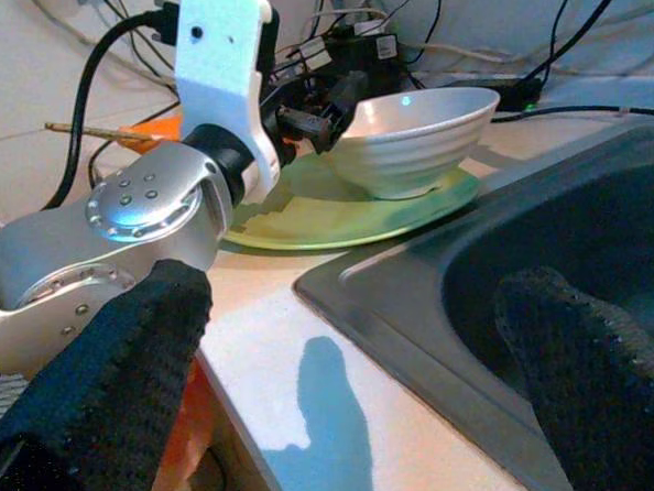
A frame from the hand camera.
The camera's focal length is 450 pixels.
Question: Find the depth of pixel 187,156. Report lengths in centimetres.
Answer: The estimated depth of pixel 187,156 from the camera is 21.7 cm.

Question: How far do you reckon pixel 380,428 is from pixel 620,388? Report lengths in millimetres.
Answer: Pixel 380,428 and pixel 620,388 are 135 mm apart.

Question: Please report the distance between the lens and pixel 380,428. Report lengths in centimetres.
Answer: Pixel 380,428 sits 18.6 cm from the camera.

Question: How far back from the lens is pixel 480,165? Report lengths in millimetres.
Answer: Pixel 480,165 sits 430 mm from the camera.

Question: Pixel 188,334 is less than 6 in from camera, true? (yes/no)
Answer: Yes

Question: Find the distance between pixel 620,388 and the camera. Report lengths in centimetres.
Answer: From the lens, pixel 620,388 is about 6.5 cm away.

